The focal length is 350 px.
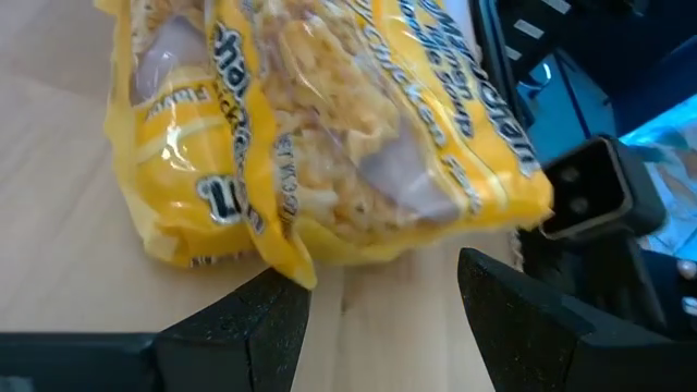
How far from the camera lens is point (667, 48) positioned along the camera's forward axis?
2.277 meters

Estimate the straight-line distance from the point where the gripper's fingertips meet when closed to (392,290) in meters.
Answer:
0.044

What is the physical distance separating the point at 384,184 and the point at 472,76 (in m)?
0.071

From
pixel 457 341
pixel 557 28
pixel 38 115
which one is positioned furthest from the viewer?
pixel 557 28

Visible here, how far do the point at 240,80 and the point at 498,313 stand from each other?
0.301 ft

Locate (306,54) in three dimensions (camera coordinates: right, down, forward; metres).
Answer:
(-0.013, -0.042, 0.102)

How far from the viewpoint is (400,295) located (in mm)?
149

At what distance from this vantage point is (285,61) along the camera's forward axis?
0.100 m

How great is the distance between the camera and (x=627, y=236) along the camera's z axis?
15.6cm

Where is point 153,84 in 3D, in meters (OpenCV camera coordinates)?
(-0.064, -0.037, 0.112)

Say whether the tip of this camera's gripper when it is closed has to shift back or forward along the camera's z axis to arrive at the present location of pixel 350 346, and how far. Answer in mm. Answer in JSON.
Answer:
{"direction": "forward", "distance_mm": 20}

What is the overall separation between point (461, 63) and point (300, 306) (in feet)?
0.361

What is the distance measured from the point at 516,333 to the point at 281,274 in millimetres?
53

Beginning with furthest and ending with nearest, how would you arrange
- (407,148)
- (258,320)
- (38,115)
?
(38,115) > (407,148) > (258,320)

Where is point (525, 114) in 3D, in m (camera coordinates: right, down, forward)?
(0.957, -0.467, 1.930)

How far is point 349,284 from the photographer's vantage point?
142mm

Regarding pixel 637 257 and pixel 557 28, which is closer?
pixel 637 257

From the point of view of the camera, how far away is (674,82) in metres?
2.126

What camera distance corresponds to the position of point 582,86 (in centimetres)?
256.7

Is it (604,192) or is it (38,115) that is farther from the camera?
(604,192)

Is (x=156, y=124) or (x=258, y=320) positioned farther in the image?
(x=156, y=124)

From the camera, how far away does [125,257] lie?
0.113 metres

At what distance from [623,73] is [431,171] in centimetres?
321.9

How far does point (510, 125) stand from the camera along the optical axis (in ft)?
0.436

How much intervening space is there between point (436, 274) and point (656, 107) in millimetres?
2765

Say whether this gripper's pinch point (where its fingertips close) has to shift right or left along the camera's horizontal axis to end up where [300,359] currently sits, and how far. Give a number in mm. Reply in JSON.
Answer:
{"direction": "left", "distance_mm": 28}

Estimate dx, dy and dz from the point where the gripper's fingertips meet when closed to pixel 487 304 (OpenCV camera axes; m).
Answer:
(0.023, 0.007, -0.023)
